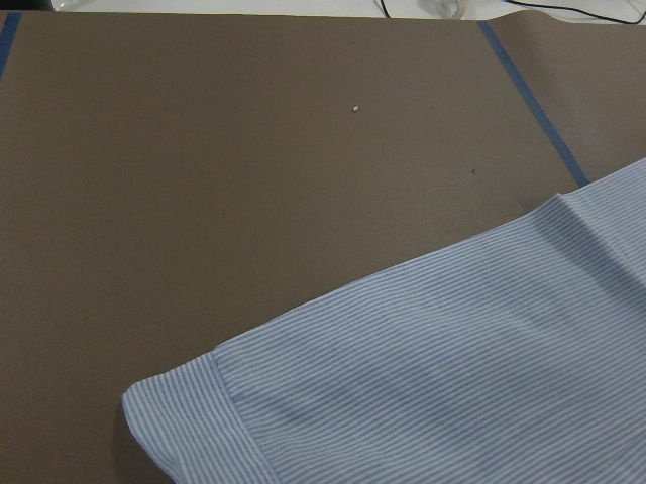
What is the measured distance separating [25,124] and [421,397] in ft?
0.962

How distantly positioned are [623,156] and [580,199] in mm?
74

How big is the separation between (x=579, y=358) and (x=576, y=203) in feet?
0.374

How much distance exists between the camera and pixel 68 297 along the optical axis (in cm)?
23.9

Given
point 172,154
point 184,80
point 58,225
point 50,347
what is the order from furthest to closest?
point 184,80, point 172,154, point 58,225, point 50,347

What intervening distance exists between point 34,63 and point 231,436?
303 mm

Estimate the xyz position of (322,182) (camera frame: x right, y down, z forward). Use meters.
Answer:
(-0.001, -0.041, 0.305)

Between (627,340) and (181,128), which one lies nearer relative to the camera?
(627,340)

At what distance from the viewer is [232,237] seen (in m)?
0.272

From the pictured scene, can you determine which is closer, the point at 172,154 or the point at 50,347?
the point at 50,347

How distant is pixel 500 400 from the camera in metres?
0.234

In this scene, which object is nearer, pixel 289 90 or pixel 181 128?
pixel 181 128

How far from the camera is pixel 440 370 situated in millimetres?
238

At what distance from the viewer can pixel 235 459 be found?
196mm

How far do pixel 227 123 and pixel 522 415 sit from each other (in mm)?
253

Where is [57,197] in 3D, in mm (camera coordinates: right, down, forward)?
(-155, -28, 273)

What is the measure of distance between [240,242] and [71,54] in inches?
8.25

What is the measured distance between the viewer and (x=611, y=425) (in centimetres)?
23.5

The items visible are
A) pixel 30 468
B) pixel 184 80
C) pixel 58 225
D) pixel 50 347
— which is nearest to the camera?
pixel 30 468

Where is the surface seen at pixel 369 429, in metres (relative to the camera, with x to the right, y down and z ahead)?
(0.021, 0.085, 0.216)

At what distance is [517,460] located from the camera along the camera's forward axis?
0.218 meters

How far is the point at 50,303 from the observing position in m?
0.236

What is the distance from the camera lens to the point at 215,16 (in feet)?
1.295
